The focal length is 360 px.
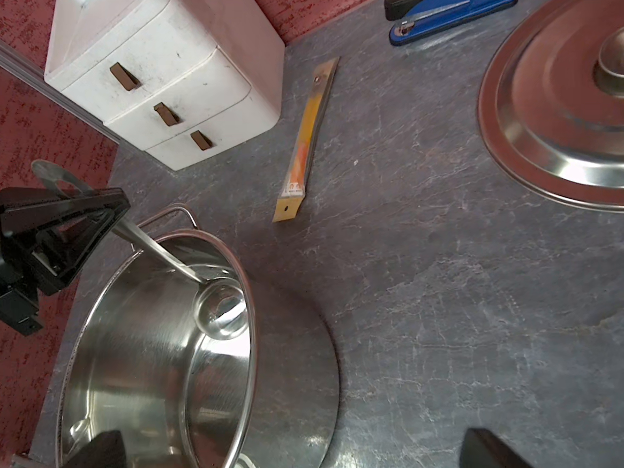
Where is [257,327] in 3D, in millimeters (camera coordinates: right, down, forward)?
(-43, 68, 272)

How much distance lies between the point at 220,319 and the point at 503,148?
15.51 inches

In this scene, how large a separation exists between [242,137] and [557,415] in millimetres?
543

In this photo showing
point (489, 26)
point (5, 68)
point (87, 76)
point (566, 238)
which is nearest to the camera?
point (566, 238)

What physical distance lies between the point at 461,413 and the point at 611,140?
26.5cm

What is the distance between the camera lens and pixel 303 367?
32.5 cm

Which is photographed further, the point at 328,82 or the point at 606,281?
the point at 328,82

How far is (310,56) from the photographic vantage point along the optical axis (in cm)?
62.7

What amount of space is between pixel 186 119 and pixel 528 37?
1.546 ft

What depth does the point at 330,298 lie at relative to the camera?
43.9 cm

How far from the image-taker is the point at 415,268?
1.319 feet

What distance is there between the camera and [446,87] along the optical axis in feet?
1.54

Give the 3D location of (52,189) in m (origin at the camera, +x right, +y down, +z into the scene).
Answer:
(-0.187, -0.029, 0.246)

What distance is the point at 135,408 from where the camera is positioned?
0.42 meters

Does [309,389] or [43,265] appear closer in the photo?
[43,265]

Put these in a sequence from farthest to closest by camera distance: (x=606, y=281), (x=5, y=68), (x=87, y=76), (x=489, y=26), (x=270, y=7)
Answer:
(x=5, y=68), (x=270, y=7), (x=87, y=76), (x=489, y=26), (x=606, y=281)

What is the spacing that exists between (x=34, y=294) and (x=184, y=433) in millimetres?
294

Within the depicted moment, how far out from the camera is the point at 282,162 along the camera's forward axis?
0.57 m

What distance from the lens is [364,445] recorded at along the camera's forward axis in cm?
35.9

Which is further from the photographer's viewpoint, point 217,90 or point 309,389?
point 217,90

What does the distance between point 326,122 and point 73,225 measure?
1.239 ft

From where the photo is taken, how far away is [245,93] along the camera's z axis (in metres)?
0.55

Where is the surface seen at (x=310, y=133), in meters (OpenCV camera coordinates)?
(-0.005, -0.138, 0.540)
